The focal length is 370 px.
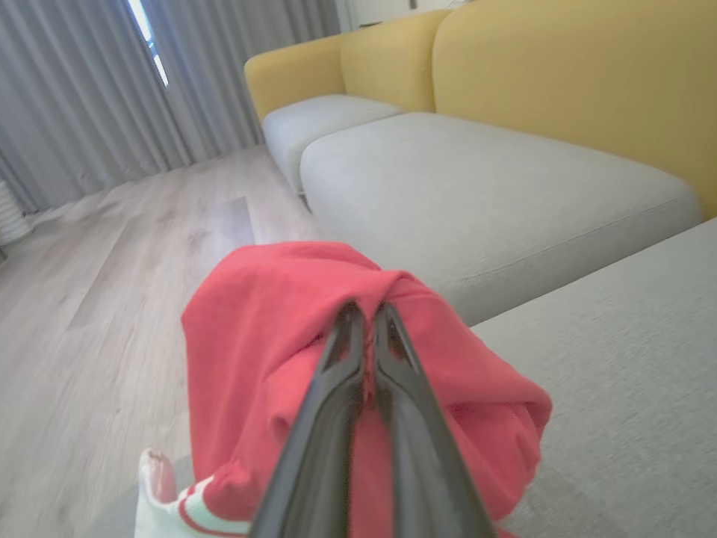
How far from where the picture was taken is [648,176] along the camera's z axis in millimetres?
649

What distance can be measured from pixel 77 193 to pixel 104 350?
2589 millimetres

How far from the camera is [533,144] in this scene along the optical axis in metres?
0.857

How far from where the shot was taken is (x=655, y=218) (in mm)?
582

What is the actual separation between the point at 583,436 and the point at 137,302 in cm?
149.5

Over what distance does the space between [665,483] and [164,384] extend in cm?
104.7

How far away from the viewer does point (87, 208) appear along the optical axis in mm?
2711

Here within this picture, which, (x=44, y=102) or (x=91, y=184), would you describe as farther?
(x=91, y=184)

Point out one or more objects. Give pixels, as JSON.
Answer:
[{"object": "red garment", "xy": [263, 352]}]

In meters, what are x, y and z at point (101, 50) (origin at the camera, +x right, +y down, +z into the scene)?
(-1.903, -1.625, 2.731)

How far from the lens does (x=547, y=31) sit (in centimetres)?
89.2

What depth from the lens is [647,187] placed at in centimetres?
61.4

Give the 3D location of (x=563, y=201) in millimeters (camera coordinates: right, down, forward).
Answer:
(346, -114, 606)

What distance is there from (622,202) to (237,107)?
3240 mm

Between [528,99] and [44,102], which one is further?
[44,102]

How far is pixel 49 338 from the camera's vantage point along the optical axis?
1.288m

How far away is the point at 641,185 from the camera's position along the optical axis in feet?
2.040

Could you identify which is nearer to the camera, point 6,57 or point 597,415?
point 597,415
